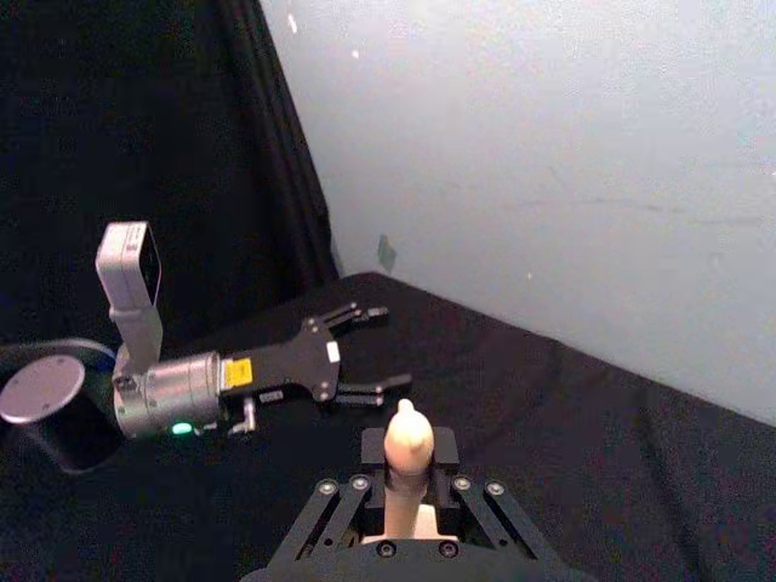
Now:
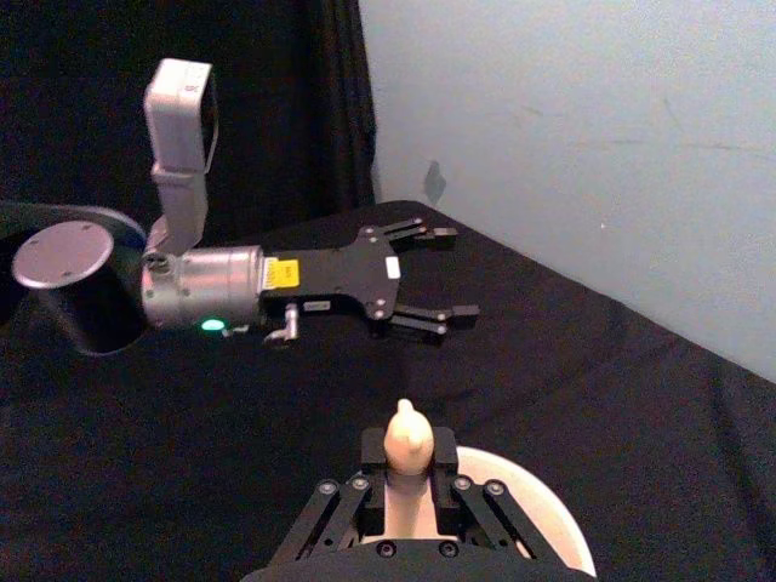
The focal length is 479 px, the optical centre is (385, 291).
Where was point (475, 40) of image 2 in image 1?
[395, 131]
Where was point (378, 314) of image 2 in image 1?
[323, 396]
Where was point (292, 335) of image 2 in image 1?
[251, 427]
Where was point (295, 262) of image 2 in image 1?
[247, 360]
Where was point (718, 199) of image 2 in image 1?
[610, 243]
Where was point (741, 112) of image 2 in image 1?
[607, 172]
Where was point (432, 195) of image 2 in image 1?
[386, 265]
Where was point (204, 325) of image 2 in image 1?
[174, 429]
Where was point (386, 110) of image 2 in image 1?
[333, 195]
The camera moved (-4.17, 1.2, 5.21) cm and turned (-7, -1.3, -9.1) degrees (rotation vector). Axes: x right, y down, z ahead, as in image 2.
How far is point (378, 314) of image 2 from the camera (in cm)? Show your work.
Match in image 1: (323, 396)
Lens distortion: small
Corrected for the turn = (323, 396) rotated by (7, 1.3, 9.1) degrees = (324, 326)
Shift in x = 324 − 378 = -54 px
Pixels from centre = 324 − 385 = -61 px
Depth = (focal length × move right − pixels from centre × move ahead) ÷ shift = (479 × (-4.17) − (-61) × 5.21) ÷ (-54) = (-1997.43 − (-317.81)) ÷ (-54) = -1679.62 ÷ (-54) = 31.1 cm
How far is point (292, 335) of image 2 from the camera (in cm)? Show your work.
Match in image 1: (251, 427)
Lens distortion: small
Corrected for the turn = (251, 427) rotated by (7, 1.3, 9.1) degrees = (251, 344)
Shift in x = 251 − 292 = -41 px
Pixels from centre = 251 − 385 = -134 px
Depth = (focal length × move right − pixels from centre × move ahead) ÷ shift = (479 × (-4.17) − (-134) × 5.21) ÷ (-41) = (-1997.43 − (-698.14)) ÷ (-41) = -1299.29 ÷ (-41) = 31.7 cm
